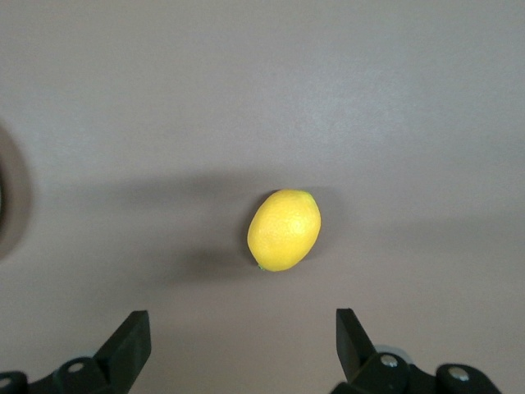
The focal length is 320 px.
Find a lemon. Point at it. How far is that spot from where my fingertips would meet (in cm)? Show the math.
Where the fingertips would meet: at (243, 313), depth ≈ 16.4 cm
Lemon: at (283, 229), depth ≈ 28.8 cm
Forward = object depth - fingertip depth = 28.8 - 16.4 = 12.4 cm
Right of the fingertips ≈ 2.8 cm
Down from the fingertips ≈ -3.2 cm
Straight-line distance = sqrt(forward^2 + right^2 + down^2) = sqrt(12.4^2 + 2.8^2 + (-3.2)^2) = 13.1 cm
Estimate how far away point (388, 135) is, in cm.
32.6
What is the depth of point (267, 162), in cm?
33.5
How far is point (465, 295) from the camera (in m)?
0.350
